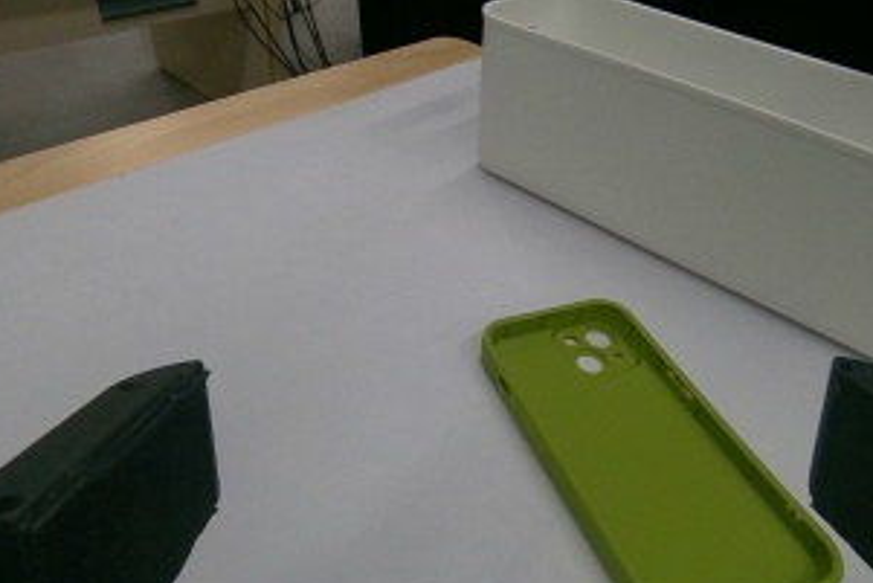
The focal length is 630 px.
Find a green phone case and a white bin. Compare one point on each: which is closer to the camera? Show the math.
Green phone case: at (714, 549), depth ~ 22.1 cm
White bin: at (842, 192), depth ~ 26.8 cm
Depths: 22.1 < 26.8
Closer to the camera: green phone case
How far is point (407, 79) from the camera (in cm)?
54.4
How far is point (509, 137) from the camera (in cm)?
37.1
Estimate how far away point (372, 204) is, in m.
0.366
